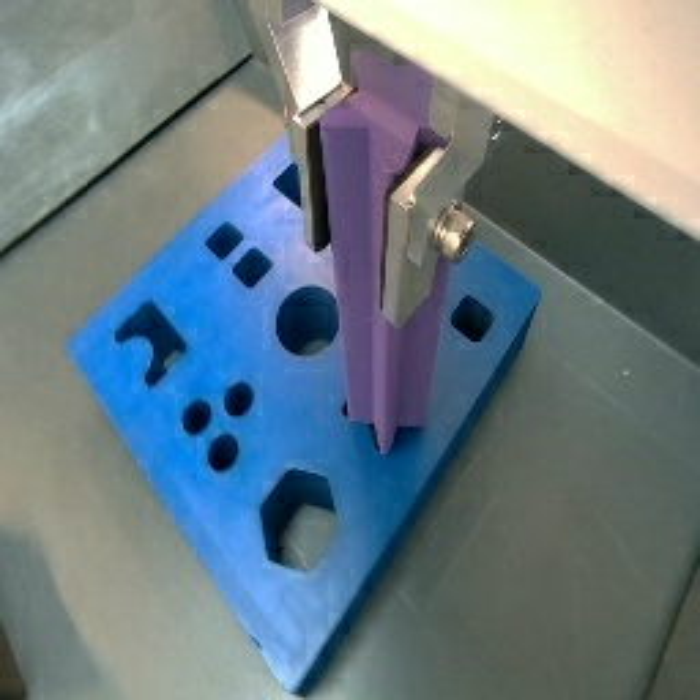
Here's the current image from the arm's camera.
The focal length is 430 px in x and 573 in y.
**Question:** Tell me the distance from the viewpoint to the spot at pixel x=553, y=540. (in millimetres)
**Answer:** About 257 mm

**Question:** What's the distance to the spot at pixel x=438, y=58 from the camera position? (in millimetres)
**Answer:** About 76 mm

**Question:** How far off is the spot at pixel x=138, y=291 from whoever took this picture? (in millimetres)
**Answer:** About 303 mm

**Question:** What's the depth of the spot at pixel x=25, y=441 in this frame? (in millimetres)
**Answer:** About 318 mm

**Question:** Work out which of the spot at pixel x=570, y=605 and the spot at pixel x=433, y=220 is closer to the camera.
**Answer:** The spot at pixel x=433, y=220

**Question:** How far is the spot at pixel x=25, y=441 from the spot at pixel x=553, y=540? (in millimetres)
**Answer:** About 373 mm

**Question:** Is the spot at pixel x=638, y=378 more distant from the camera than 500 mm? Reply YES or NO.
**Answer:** NO

